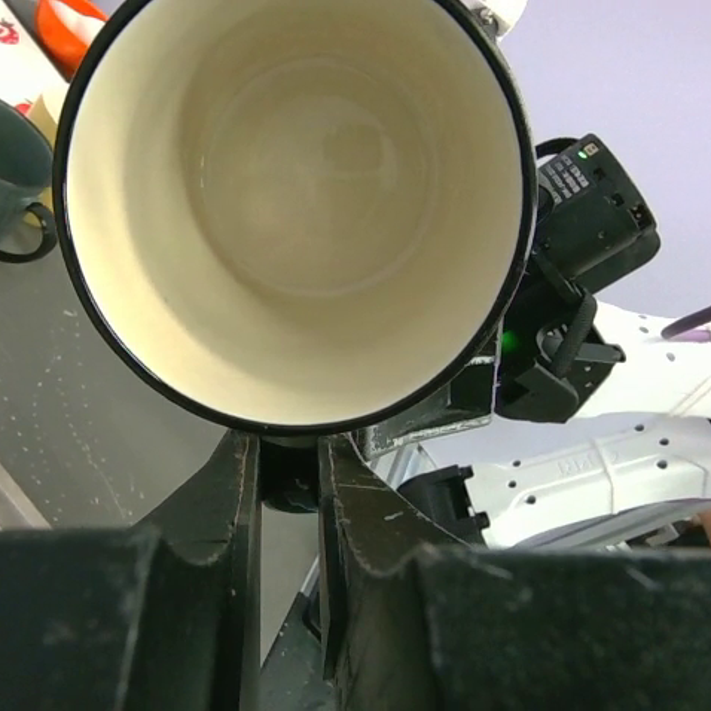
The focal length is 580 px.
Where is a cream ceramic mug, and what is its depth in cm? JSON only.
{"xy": [296, 176], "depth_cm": 12.5}
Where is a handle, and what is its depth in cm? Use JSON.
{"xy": [24, 258], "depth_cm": 43.0}
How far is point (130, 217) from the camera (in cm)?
11.7
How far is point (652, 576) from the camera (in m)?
0.032
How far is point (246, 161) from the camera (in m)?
0.124
